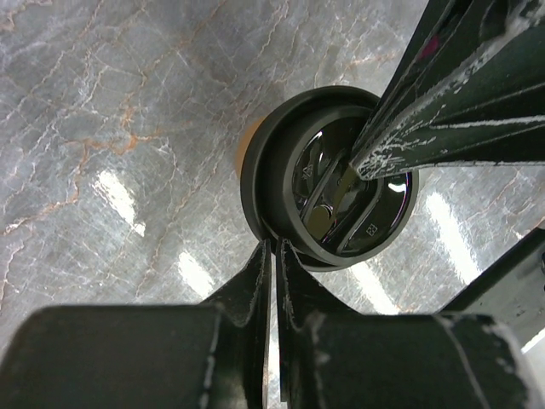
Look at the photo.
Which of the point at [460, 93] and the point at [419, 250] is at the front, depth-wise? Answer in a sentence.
Comparing the point at [460, 93] with the point at [419, 250], the nearer to the camera is the point at [460, 93].
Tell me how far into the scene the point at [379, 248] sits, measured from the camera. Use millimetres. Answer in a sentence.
In this image, the depth of the point at [379, 248] is roughly 160 mm.
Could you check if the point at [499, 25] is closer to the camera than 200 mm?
yes
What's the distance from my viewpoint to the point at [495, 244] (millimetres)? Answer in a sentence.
The point at [495, 244] has a depth from the camera of 340 mm.
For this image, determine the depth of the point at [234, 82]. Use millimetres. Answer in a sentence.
The camera sees the point at [234, 82] at a depth of 218 mm.
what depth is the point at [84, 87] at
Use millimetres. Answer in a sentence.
Seen from the camera, the point at [84, 87] lies at a depth of 193 mm.
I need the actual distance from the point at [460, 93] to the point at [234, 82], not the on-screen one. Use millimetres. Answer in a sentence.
The 3D distance between the point at [460, 93] and the point at [234, 82] comes to 156 mm.
